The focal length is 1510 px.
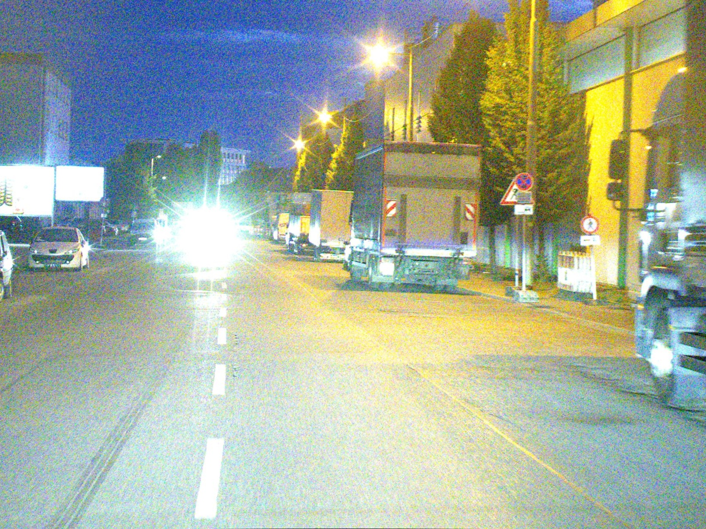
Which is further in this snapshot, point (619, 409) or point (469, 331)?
point (469, 331)

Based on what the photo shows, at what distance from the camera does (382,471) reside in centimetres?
970

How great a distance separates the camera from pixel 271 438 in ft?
36.2

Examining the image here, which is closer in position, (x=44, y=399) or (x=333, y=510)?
(x=333, y=510)

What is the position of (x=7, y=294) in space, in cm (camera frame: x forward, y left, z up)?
(2938, 673, -58)

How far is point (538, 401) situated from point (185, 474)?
5079 millimetres

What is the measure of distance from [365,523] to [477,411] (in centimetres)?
505

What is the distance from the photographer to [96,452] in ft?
33.7

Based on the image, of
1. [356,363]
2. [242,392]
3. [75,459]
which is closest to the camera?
[75,459]

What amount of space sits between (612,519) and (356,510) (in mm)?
1410

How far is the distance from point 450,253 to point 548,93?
5079 millimetres

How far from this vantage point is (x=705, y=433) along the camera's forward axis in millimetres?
11761

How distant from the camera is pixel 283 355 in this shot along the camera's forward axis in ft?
58.9

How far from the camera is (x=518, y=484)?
9.34m

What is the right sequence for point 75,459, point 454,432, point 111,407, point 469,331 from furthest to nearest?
point 469,331 → point 111,407 → point 454,432 → point 75,459

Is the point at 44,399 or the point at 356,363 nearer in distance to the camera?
the point at 44,399

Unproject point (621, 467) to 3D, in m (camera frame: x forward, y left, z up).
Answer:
(9.92, -1.76, -1.32)

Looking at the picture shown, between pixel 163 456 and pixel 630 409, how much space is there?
475 centimetres

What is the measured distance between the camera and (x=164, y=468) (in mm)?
9637

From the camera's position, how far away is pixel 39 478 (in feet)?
30.4

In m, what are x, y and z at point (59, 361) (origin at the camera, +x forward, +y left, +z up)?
(17.03, 3.31, -1.09)

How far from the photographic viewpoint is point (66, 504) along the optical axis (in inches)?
333

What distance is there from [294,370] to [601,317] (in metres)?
12.3
